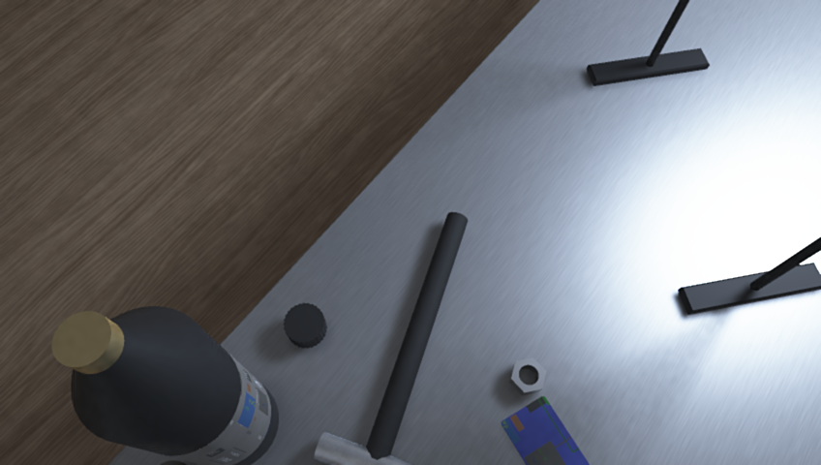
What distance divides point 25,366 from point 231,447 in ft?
3.692

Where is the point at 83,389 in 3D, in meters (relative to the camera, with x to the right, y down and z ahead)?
(-0.185, 0.089, 0.334)

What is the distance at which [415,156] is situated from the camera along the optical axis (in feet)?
2.380

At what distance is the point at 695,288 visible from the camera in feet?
2.108

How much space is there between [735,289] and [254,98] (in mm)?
1367

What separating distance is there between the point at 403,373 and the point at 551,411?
0.155 m

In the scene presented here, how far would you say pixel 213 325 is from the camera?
1.377 m

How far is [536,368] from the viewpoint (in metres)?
0.597

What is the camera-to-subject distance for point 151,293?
4.623 feet

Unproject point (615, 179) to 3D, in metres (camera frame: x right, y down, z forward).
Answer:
(0.249, -0.064, 0.715)

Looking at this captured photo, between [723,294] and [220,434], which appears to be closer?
[220,434]

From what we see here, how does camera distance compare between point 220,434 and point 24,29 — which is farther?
point 24,29

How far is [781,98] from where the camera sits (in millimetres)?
772

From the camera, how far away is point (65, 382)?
4.318 ft

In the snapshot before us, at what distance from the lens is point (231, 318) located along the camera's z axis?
1.385 metres

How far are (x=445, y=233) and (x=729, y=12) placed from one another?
0.552 metres

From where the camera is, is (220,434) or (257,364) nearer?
(220,434)
